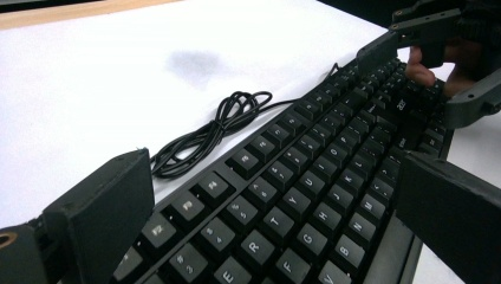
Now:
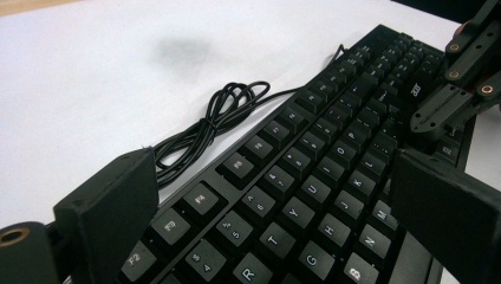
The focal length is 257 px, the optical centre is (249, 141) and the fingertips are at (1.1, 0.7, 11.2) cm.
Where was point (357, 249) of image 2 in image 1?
[347, 232]
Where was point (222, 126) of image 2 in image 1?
[229, 128]
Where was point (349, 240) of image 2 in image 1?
[340, 225]
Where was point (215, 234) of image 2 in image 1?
[225, 214]
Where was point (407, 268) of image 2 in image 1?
[389, 249]
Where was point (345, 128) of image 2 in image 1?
[338, 133]
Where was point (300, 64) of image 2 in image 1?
[299, 78]
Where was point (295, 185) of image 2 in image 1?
[294, 178]
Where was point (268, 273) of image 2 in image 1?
[271, 246]
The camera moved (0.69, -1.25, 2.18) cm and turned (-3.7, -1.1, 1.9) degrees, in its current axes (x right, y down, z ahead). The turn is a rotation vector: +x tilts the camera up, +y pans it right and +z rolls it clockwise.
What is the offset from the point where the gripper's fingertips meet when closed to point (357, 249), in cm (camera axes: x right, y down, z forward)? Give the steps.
In image 1: (347, 232)
Lens distortion: small
Without the rotation = (347, 232) rotated by (3.7, 1.1, -1.9) degrees = (353, 211)
Disparity in y = 211 - 249 = -38 px
Pixels from centre = 211 - 141 = 70 px
Depth = (focal length * move down - pixels from centre * move ahead) / disparity = (257 * (-1.25) - 70 * 2.18) / (-38) = (-321.25 - 152.6) / (-38) = -473.85 / (-38) = 12.5 cm
Right of the camera = (x - centre x) * depth / focal length = (357 - 249) * 12.5 / 257 = 5.3 cm
Down from the camera = (y - centre y) * depth / focal length = (249 - 141) * 12.5 / 257 = 5.3 cm
Offset = (right, down, depth) - fingertips = (5.3, 5.3, 12.5) - (1.1, 0.7, 11.2) = (4.2, 4.6, 1.3) cm
Is that point where the fingertips would close? no
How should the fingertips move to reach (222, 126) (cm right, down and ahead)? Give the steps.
In image 1: (229, 128)
Lens distortion: small
Without the rotation = (229, 128) rotated by (3.7, 1.1, -1.9) degrees = (233, 112)
Disparity in y = 112 - 126 = -14 px
Pixels from centre = 112 - 141 = -29 px
Depth = (focal length * move down - pixels from centre * move ahead) / disparity = (257 * (-1.25) - (-29) * 2.18) / (-14) = (-321.25 - (-63.22)) / (-14) = -258.03 / (-14) = 18.4 cm
Right of the camera = (x - centre x) * depth / focal length = (222 - 249) * 18.4 / 257 = -1.9 cm
Down from the camera = (y - centre y) * depth / focal length = (126 - 141) * 18.4 / 257 = -1.1 cm
Offset = (right, down, depth) - fingertips = (-1.9, -1.1, 18.4) - (1.1, 0.7, 11.2) = (-3.0, -1.8, 7.2) cm
Is that point where the fingertips would close? no
